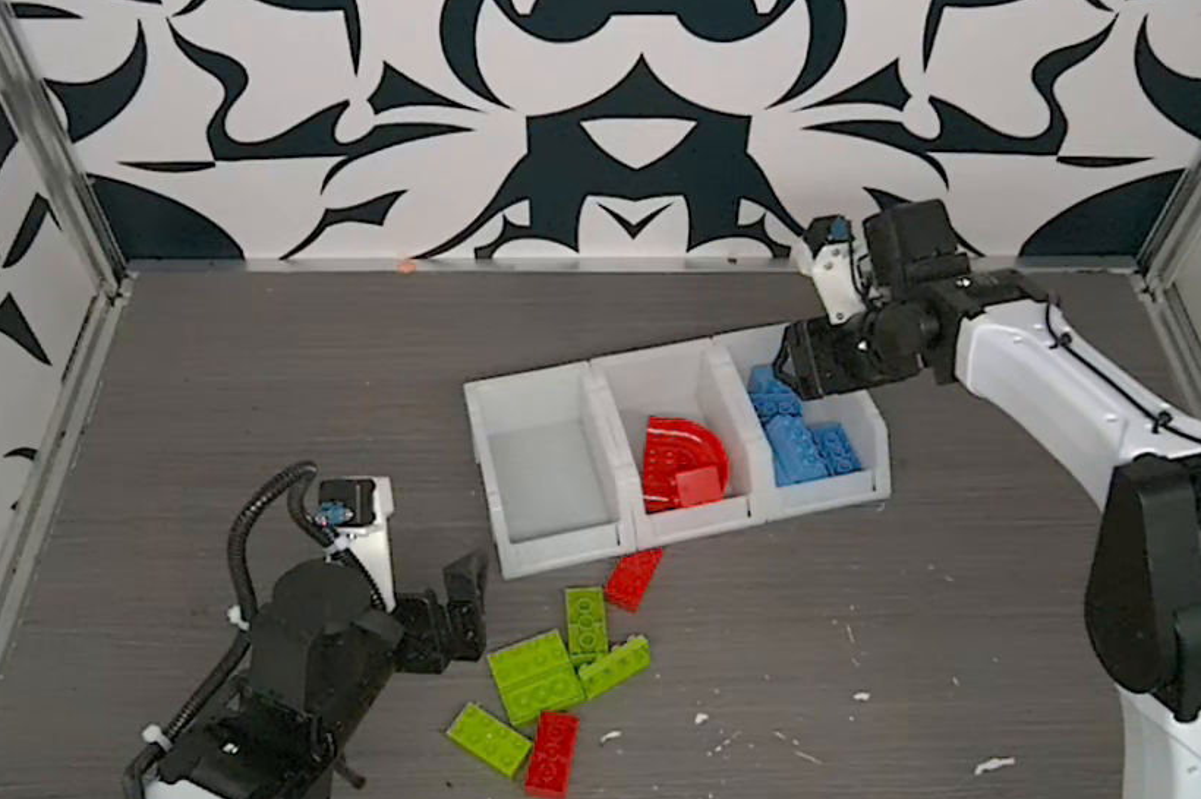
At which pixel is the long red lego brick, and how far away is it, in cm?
(629, 584), 97.8 cm
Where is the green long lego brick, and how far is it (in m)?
(586, 606), 0.948 m
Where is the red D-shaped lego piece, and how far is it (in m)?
(681, 463), 1.038 m
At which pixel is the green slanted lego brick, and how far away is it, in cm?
(627, 663), 92.9 cm
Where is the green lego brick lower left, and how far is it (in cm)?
(485, 735), 88.3 cm
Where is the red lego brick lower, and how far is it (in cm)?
(554, 741), 88.2 cm
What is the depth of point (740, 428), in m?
1.015
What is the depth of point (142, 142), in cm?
115.5
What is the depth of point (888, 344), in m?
0.845
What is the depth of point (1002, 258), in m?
1.290
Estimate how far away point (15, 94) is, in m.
1.082
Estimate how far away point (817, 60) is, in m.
1.091
